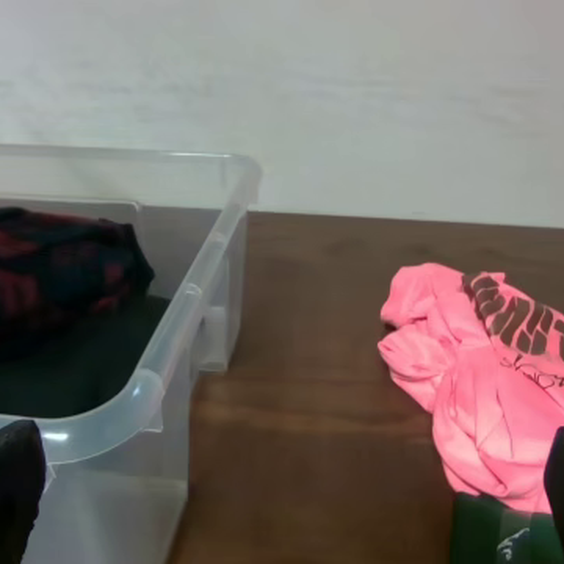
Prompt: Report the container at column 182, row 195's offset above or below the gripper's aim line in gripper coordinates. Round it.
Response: Down by 0.03 m

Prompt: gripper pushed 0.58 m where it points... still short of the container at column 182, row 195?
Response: No

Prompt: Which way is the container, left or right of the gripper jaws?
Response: Left

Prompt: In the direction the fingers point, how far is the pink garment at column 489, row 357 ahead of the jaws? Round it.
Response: 0.20 m

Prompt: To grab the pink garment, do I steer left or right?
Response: Right

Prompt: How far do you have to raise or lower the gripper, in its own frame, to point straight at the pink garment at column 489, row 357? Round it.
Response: Down by 0.11 m

